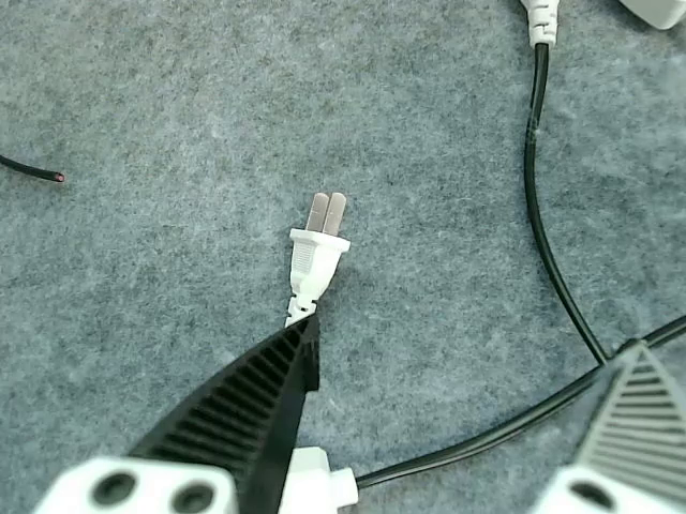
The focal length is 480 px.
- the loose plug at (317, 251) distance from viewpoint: 6.6in.
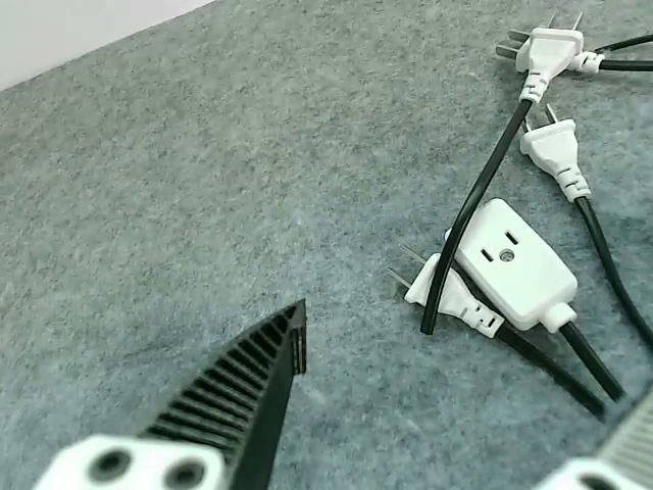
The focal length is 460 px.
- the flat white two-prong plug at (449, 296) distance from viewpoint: 7.6in.
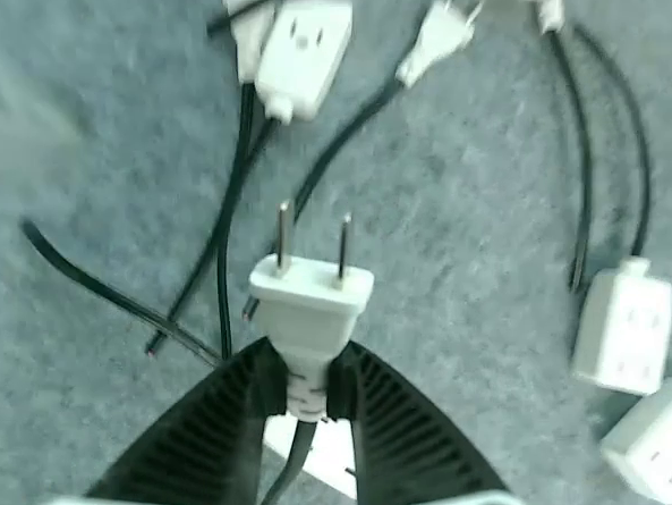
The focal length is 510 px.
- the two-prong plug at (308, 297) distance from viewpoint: 3.6in.
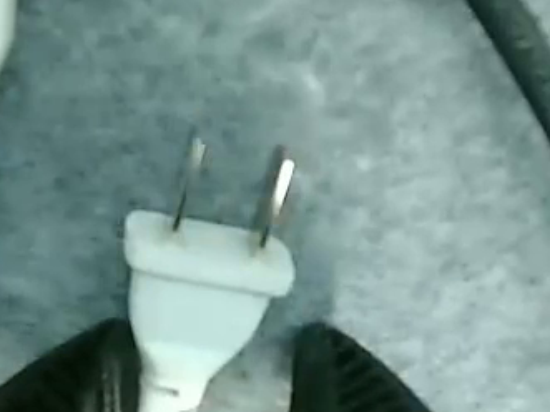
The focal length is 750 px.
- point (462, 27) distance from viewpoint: 4.3in.
